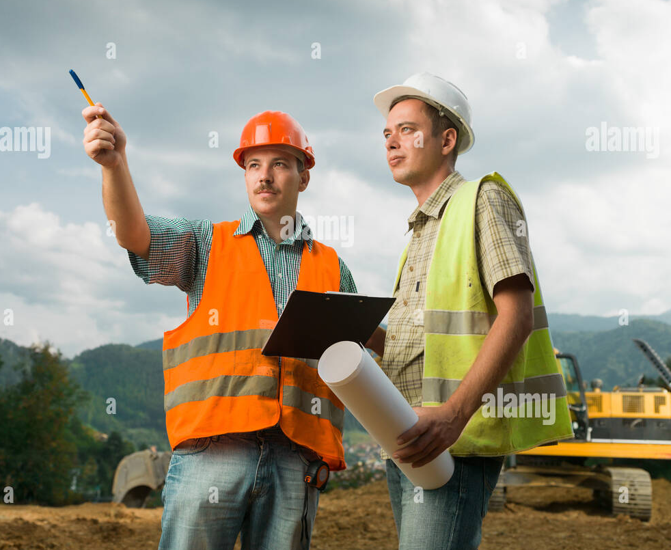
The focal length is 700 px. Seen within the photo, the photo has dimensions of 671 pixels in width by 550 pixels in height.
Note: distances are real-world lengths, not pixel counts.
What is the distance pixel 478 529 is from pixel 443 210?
113 cm

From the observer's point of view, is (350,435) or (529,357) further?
(350,435)

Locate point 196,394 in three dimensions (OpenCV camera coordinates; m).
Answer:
(-0.52, 0.45, 2.63)

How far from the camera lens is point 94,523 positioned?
1199 cm

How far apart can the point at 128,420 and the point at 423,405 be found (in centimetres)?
6836

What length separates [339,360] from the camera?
2120 mm

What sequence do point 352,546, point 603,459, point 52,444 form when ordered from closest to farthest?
point 352,546 → point 603,459 → point 52,444

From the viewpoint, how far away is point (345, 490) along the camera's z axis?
18234mm

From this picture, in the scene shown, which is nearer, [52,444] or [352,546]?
[352,546]

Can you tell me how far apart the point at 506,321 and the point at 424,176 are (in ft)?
2.44

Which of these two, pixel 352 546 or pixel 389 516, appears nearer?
pixel 352 546

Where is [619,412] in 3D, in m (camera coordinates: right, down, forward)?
(5.41, 2.61, 13.61)

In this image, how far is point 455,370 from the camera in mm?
2344

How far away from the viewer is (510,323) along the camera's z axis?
225 cm

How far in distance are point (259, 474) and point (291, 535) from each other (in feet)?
0.81

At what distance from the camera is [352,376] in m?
2.06

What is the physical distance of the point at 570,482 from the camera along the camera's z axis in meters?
13.6

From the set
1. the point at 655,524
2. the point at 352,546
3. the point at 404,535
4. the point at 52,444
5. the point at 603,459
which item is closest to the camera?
the point at 404,535

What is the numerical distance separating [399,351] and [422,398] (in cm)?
23

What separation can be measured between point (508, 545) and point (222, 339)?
9444 mm

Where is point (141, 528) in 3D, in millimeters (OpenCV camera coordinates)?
(-3315, 4320, 11996)

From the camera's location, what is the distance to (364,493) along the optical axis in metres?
17.0

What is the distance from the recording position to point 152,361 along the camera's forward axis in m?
74.5
